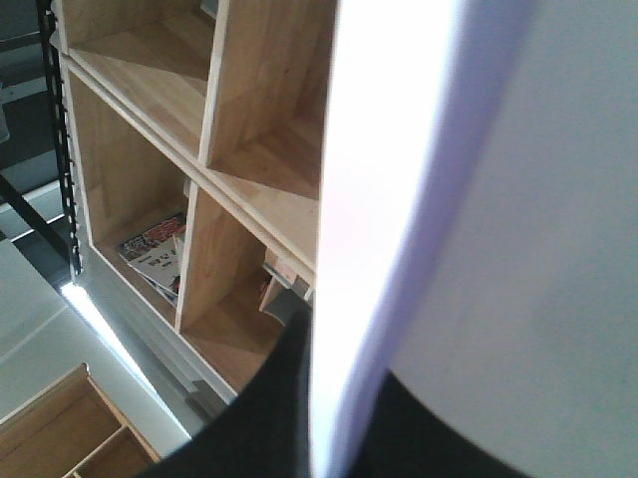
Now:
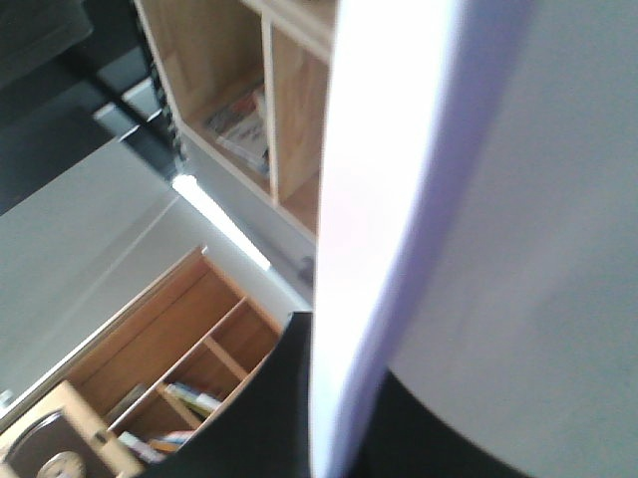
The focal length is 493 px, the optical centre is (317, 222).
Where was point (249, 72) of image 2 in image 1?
[167, 204]
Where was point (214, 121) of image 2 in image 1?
[126, 247]
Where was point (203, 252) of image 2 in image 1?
[88, 371]
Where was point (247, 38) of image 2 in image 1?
[170, 176]
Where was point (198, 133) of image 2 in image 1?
[107, 258]
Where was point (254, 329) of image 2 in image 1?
[131, 459]
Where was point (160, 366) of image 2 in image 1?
out of view
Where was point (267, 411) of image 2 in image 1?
on the gripper
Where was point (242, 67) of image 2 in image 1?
[161, 199]
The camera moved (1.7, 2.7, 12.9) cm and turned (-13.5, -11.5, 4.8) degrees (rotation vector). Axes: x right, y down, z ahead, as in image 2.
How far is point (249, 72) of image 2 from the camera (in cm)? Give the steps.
Match in image 1: (167, 204)
Lens distortion: small
Corrected for the turn = (167, 204) rotated by (13.5, 11.5, -4.8) degrees = (261, 96)
Shift in y = 96 − 72 = 24 px
Pixels from centre = 96 − 222 = -126 px
Depth = (focal length × move down − pixels from centre × move ahead) / shift = (493 × 2.7 − (-126) × 12.9) / 24 = (1331.1 − (-1625.4)) / 24 = 2956.5 / 24 = 123.2 cm
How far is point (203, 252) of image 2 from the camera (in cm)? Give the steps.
Match in image 1: (88, 371)
Lens distortion: small
Corrected for the turn = (88, 371) rotated by (13.5, 11.5, -4.8) degrees = (214, 257)
Shift in x = 214 − 203 = 11 px
Pixels from centre = 214 − 317 = -103 px
Depth = (focal length × move right − pixels from centre × move ahead) / shift = (493 × 1.7 − (-103) × 12.9) / 11 = (838.1 − (-1328.7)) / 11 = 2166.8 / 11 = 197.0 cm
